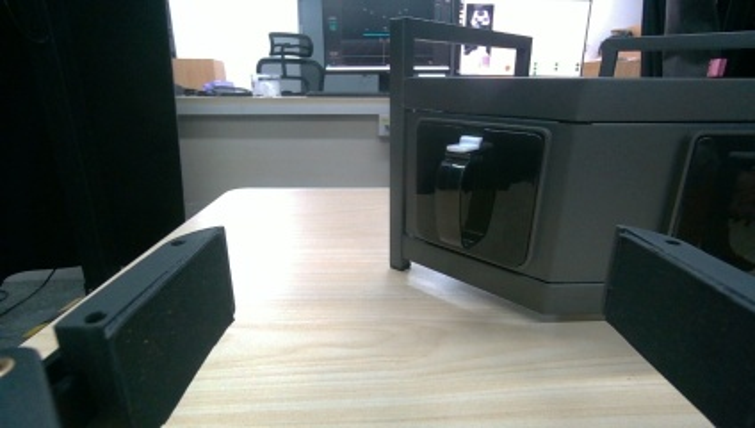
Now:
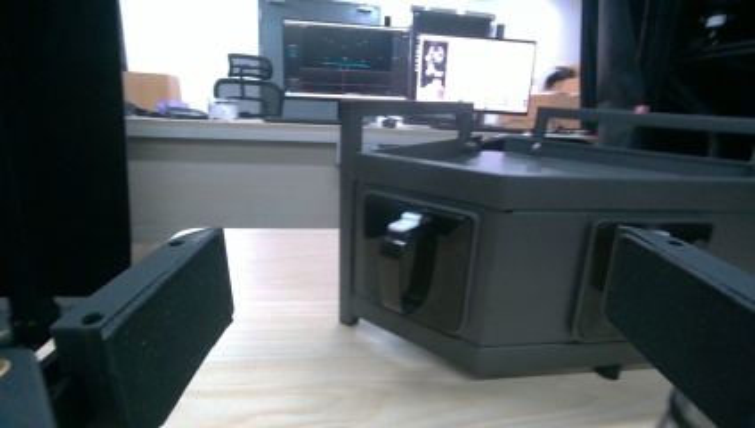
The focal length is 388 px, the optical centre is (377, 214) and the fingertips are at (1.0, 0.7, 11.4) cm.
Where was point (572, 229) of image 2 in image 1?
[665, 143]
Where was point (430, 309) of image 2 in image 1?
[491, 243]
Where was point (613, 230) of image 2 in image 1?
[715, 145]
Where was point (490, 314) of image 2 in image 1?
[560, 245]
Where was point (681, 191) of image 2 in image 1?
out of view
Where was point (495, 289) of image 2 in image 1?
[566, 216]
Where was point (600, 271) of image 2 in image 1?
[698, 193]
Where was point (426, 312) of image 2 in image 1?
[487, 248]
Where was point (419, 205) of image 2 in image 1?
[479, 127]
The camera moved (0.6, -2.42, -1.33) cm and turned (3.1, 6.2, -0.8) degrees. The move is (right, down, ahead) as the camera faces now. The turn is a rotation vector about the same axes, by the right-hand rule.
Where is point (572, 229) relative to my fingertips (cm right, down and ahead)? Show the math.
In image 1: (665, 143)
Lens distortion: small
Without the rotation = (665, 143) rotated by (-3.1, -6.2, 0.8) degrees = (603, 172)
Shift in y = 172 - 229 = -57 px
Pixels from centre = 172 - 214 = -42 px
Depth = (focal length * move down - pixels from centre * move ahead) / shift = (388 * (-2.42) - (-42) * (-1.33)) / (-57) = (-938.96 - 55.86) / (-57) = -994.82 / (-57) = 17.5 cm
Right of the camera = (x - centre x) * depth / focal length = (572 - 377) * 17.5 / 388 = 8.8 cm
Down from the camera = (y - centre y) * depth / focal length = (229 - 214) * 17.5 / 388 = 0.7 cm
Offset = (right, down, depth) - fingertips = (8.8, 0.7, 17.5) - (1.0, 0.7, 11.4) = (7.8, 0.0, 6.1) cm
Between the fingers? no
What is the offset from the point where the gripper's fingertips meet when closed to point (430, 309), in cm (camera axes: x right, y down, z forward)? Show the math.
In image 1: (491, 243)
Lens distortion: small
Without the rotation = (491, 243) rotated by (-3.1, -6.2, 0.8) degrees = (447, 265)
Shift in y = 265 - 309 = -44 px
Pixels from centre = 265 - 214 = 51 px
Depth = (focal length * move down - pixels from centre * move ahead) / shift = (388 * (-2.42) - 51 * (-1.33)) / (-44) = (-938.96 - (-67.83)) / (-44) = -871.13 / (-44) = 19.8 cm
Right of the camera = (x - centre x) * depth / focal length = (430 - 377) * 19.8 / 388 = 2.7 cm
Down from the camera = (y - centre y) * depth / focal length = (309 - 214) * 19.8 / 388 = 4.8 cm
Offset = (right, down, depth) - fingertips = (2.7, 4.8, 19.8) - (1.0, 0.7, 11.4) = (1.7, 4.1, 8.4) cm
Between the fingers? no
